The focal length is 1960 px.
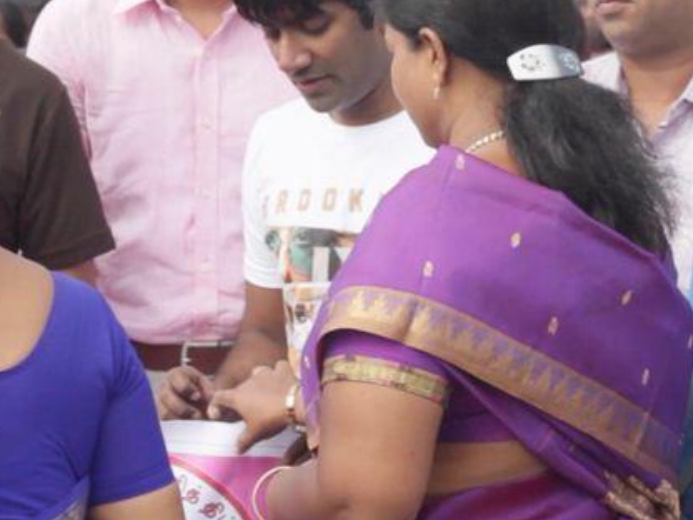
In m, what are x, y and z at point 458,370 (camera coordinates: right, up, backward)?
(0.15, -0.15, -2.63)

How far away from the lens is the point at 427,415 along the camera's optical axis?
2614 millimetres

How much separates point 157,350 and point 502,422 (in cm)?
167

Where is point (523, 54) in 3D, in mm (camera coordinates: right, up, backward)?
(247, 288, -2750)

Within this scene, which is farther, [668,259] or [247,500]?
[247,500]

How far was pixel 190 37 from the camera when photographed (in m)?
4.27

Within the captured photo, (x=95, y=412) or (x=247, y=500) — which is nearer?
(x=95, y=412)

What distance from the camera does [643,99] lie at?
4.10 m

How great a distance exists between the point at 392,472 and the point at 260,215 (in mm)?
1272

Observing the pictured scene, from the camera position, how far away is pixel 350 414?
103 inches

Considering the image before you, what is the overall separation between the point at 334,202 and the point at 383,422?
1.13 metres

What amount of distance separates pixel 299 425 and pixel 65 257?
75cm

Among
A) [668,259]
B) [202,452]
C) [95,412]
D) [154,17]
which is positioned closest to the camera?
[95,412]

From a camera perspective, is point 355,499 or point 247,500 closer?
point 355,499

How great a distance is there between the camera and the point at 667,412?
280 cm

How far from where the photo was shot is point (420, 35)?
2787 millimetres

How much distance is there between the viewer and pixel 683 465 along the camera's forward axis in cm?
308

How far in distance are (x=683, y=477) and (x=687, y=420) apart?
0.29 feet

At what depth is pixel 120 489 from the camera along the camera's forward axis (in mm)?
2502

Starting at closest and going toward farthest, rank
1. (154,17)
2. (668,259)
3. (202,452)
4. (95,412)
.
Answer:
(95,412) → (668,259) → (202,452) → (154,17)

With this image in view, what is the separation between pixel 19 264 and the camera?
243cm

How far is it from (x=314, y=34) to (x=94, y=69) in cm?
83

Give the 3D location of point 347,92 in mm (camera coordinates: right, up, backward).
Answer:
(1, 314, -3667)
